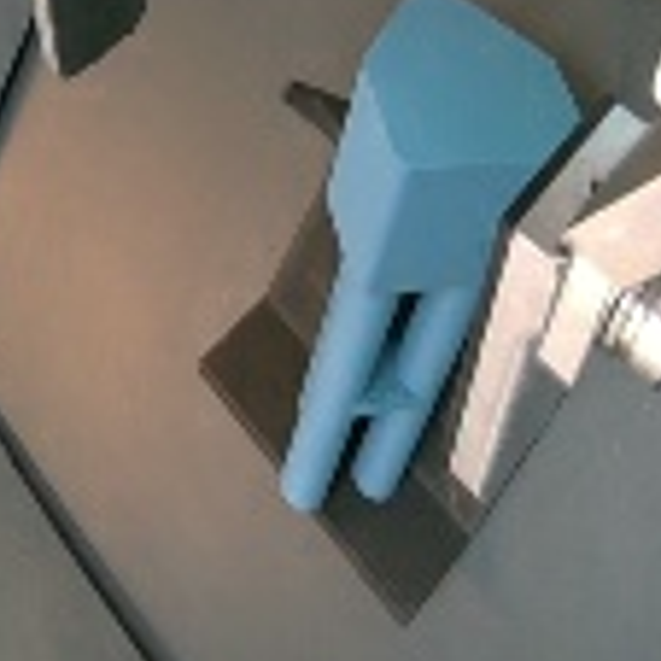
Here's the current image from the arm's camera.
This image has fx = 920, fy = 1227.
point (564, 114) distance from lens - 27.3 cm
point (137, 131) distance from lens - 44.2 cm
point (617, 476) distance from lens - 36.1 cm
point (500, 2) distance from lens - 37.2 cm
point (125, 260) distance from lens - 44.8 cm
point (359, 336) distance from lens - 29.9 cm
